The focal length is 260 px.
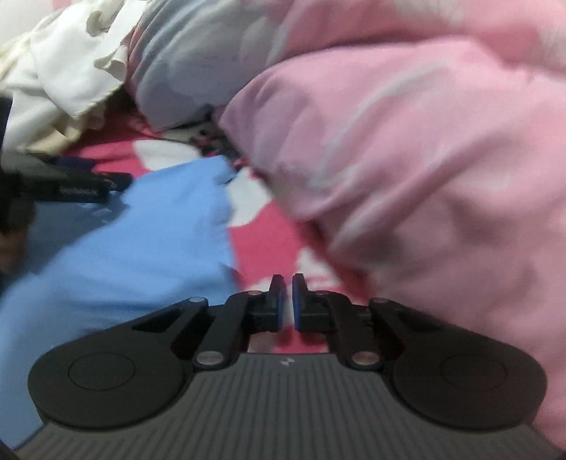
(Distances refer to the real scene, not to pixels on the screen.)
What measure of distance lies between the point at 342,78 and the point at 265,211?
3.85 inches

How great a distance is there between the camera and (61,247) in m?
0.141

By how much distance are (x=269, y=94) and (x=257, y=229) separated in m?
0.101

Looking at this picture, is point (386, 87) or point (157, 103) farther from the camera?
point (157, 103)

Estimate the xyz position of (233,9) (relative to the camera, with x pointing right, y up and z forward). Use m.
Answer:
(-0.041, 0.167, 0.141)

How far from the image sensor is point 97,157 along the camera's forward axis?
0.758ft

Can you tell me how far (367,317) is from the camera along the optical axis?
0.089 meters

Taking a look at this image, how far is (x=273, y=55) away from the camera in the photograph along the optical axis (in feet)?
0.544

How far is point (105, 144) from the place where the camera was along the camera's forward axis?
0.242 m

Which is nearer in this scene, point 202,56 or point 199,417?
point 199,417

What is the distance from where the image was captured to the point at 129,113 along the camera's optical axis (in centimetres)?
28.2

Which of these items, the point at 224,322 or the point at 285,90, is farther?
the point at 285,90

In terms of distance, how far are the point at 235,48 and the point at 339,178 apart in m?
0.141

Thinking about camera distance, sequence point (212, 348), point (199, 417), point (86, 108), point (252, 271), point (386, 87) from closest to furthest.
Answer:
point (199, 417), point (212, 348), point (386, 87), point (252, 271), point (86, 108)

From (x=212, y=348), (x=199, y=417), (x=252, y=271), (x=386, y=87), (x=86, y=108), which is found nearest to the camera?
(x=199, y=417)

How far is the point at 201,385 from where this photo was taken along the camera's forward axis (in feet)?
0.154

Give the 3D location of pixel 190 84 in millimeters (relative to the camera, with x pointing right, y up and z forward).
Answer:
(-94, 143, 214)

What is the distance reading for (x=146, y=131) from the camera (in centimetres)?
25.9

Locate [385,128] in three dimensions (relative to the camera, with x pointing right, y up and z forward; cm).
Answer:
(4.6, 4.9, 11.1)

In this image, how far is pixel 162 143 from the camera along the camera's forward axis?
0.242 m

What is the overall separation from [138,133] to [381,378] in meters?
0.324

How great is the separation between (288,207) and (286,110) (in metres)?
0.066

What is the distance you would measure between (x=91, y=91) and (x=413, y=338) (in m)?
0.349
